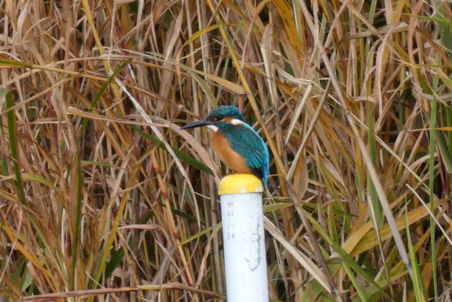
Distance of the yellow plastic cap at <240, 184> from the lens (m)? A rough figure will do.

roughly 1.1 meters

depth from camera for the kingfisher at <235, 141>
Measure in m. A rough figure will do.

roughly 1.2 meters

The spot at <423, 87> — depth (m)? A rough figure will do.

roughly 1.3 meters

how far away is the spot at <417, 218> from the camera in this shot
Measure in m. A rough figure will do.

roughly 1.3 meters

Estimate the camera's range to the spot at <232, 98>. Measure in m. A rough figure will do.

roughly 1.5 meters

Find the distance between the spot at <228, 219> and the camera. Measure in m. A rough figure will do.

roughly 1.1 meters

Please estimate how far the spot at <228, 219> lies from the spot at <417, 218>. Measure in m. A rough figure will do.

roughly 0.4 meters

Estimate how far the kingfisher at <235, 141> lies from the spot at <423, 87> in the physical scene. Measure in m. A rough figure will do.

roughly 0.3 meters

